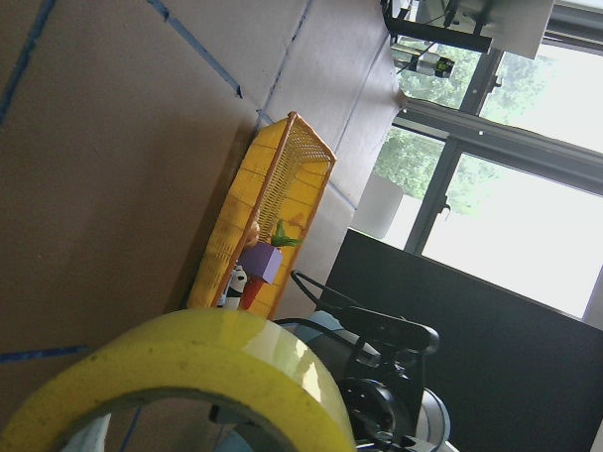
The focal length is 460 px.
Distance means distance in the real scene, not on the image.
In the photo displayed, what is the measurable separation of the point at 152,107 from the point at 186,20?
0.11m

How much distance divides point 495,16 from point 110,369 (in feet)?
4.42

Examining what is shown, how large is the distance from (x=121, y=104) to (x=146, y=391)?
0.44 m

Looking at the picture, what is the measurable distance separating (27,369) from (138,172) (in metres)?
0.25

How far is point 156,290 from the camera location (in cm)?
67.8

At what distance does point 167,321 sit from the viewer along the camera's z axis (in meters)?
0.13

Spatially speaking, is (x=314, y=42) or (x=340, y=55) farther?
(x=340, y=55)

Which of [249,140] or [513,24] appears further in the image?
[513,24]

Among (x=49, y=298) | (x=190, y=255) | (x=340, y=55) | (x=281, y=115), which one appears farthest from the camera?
(x=340, y=55)

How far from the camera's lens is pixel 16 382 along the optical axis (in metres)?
0.50

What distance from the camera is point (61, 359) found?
555 millimetres

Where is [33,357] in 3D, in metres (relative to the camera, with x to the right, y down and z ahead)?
(-0.299, 0.147, 0.513)

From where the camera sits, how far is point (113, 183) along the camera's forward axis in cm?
52.4

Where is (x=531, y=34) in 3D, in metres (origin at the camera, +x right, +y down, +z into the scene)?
(0.607, -0.508, 1.220)

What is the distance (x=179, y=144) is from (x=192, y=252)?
0.641 ft

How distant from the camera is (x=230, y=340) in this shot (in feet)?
0.40

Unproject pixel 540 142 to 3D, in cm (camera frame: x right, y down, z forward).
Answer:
(71.3, -25.1, 137.8)

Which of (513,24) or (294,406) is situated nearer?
(294,406)

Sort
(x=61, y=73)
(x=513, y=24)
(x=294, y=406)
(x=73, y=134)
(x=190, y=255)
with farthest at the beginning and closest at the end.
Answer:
(x=513, y=24) → (x=190, y=255) → (x=73, y=134) → (x=61, y=73) → (x=294, y=406)

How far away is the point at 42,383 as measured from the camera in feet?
1.78

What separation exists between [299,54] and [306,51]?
0.095 feet

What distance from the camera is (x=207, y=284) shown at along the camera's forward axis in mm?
732

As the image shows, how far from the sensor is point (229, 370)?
116mm
